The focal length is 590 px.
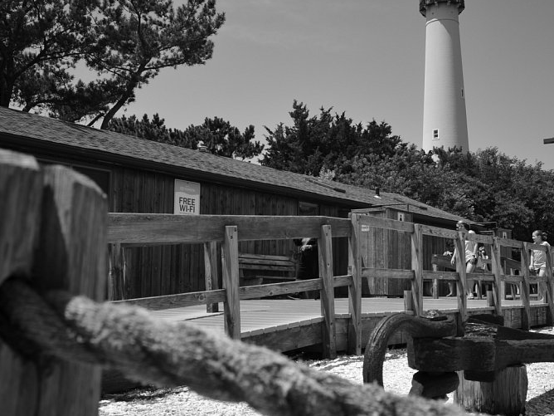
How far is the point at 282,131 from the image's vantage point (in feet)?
137

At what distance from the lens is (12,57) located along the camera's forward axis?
2131 centimetres

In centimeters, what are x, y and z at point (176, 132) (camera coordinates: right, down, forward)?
(-637, -477, 3740)

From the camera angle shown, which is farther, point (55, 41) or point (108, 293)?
point (55, 41)

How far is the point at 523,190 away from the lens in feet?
128

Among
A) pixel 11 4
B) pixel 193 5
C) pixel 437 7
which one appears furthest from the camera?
pixel 437 7

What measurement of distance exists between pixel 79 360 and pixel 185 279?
1204 cm

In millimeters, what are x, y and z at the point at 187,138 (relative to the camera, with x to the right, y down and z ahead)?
(-5447, -4254, 36126)

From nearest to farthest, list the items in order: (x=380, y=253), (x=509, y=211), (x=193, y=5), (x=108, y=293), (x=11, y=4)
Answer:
(x=108, y=293) → (x=380, y=253) → (x=11, y=4) → (x=193, y=5) → (x=509, y=211)

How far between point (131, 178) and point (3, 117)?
8.68ft

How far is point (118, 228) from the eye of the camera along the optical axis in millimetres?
4271

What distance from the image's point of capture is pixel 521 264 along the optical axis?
11.1 m

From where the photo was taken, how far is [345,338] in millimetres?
6985

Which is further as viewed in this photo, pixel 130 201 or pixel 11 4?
pixel 11 4

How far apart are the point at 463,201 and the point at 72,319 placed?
1359 inches

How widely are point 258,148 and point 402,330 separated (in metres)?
37.9

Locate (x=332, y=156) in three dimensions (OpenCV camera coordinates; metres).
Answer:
(3.70, -3.44, 39.41)

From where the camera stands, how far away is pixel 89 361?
33.1 inches

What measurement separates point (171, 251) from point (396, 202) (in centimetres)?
1219

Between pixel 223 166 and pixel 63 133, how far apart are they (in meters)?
4.38

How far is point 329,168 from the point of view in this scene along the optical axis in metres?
38.0

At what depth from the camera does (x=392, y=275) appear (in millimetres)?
7765

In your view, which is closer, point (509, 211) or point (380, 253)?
point (380, 253)
